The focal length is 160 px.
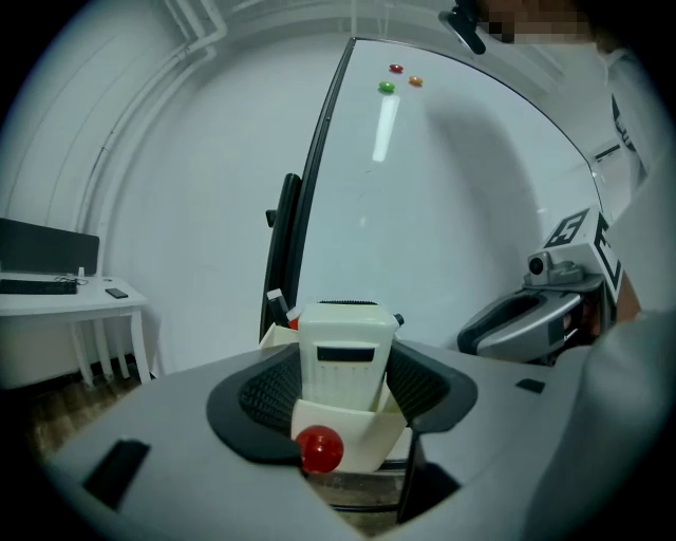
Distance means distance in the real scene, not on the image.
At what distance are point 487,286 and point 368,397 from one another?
21.5cm

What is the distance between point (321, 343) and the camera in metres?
0.080

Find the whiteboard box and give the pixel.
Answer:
(370, 432)

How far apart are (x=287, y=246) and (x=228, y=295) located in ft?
0.376

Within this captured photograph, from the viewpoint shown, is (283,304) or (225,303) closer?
(283,304)

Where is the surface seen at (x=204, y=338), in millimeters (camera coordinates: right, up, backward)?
(-217, -116, -198)

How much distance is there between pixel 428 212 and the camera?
7.22 inches

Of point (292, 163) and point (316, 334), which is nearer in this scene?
point (316, 334)

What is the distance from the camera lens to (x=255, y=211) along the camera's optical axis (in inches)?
7.79

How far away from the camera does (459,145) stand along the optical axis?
183 mm

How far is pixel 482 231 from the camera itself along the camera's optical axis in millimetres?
177

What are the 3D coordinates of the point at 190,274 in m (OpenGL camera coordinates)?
(-0.242, -0.012, -0.203)

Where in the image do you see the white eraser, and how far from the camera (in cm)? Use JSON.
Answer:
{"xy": [338, 343], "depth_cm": 8.0}

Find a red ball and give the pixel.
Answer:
(319, 449)

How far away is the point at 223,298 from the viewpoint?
19.7 centimetres

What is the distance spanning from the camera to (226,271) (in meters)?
0.198

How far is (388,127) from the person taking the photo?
0.191 meters

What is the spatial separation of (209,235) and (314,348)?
0.241m

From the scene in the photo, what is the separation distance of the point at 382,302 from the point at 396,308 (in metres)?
0.018

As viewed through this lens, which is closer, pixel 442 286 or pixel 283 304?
pixel 283 304
